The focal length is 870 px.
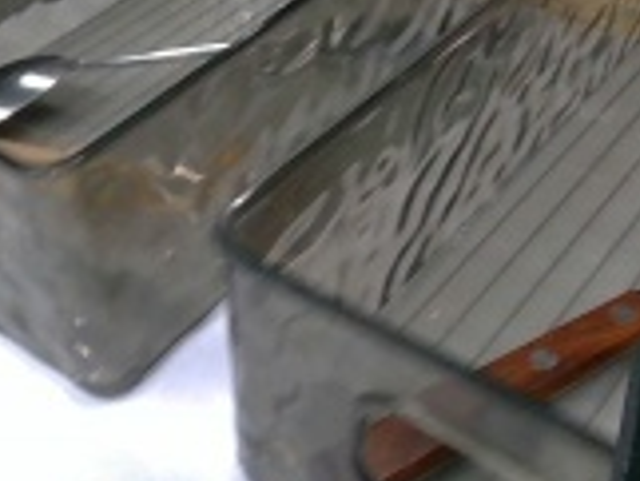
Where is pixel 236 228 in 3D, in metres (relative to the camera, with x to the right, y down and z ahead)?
(-0.015, -0.002, 0.153)

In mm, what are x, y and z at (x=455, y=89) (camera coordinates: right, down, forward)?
(31, -35, 215)

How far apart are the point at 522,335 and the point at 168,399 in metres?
0.09

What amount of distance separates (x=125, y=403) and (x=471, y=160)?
11.4cm

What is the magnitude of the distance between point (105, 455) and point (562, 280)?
0.438 feet

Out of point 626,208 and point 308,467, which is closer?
point 308,467

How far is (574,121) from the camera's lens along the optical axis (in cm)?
30.4

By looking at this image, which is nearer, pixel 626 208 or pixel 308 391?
pixel 308 391

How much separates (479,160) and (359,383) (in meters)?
0.12

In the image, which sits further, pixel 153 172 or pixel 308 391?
pixel 153 172

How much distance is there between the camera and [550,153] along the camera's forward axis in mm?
292

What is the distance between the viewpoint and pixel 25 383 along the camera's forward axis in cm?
22.0

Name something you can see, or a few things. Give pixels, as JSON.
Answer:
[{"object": "fork", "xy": [638, 323]}]

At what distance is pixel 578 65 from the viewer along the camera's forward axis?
11.52 inches

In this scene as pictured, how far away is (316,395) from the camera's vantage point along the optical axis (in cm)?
15.6

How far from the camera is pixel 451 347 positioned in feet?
0.76

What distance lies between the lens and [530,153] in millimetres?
290

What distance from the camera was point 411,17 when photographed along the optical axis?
267 millimetres
